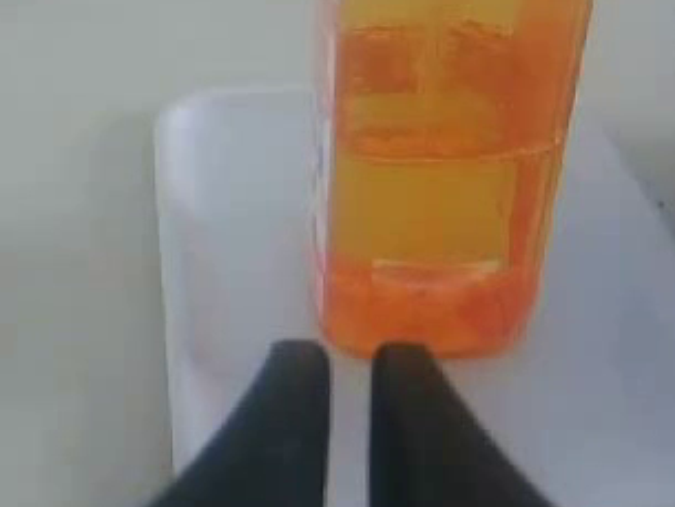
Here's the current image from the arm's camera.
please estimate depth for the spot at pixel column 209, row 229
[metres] 0.428
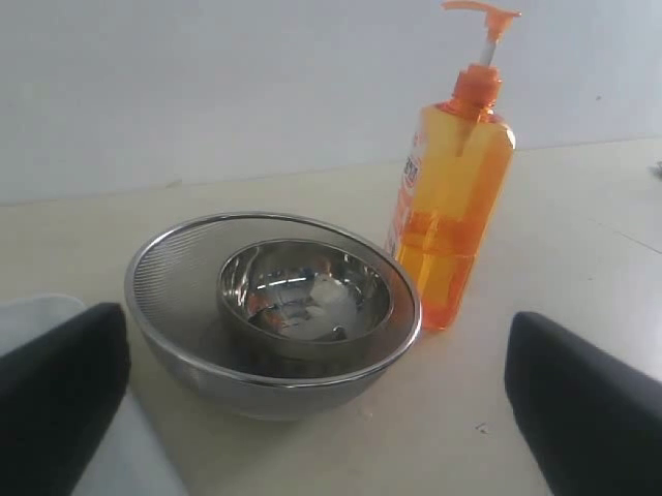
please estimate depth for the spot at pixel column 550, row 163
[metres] 1.052
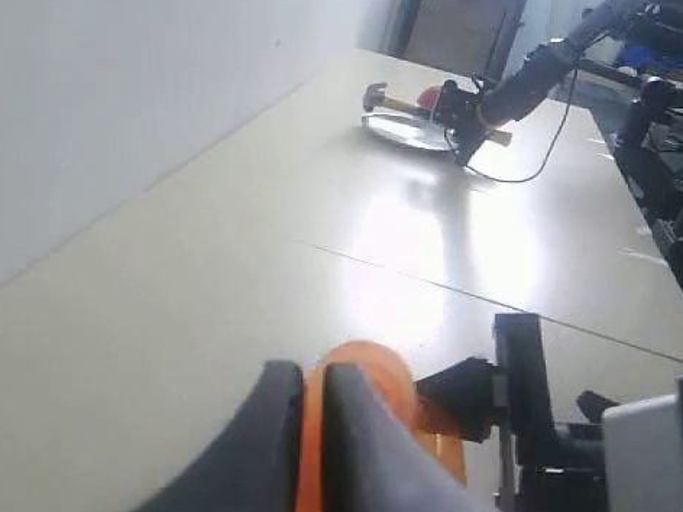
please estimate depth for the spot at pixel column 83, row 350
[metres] 0.561
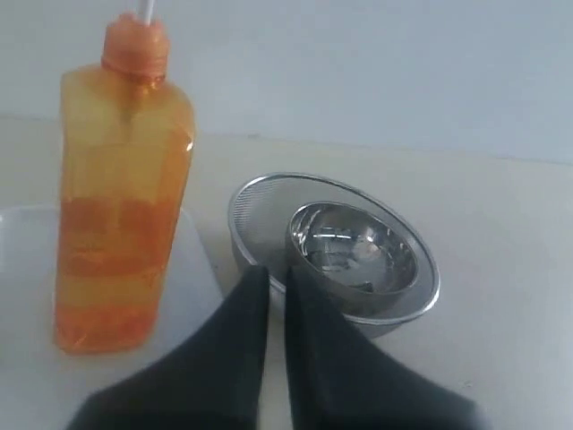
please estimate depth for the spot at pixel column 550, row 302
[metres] 0.587
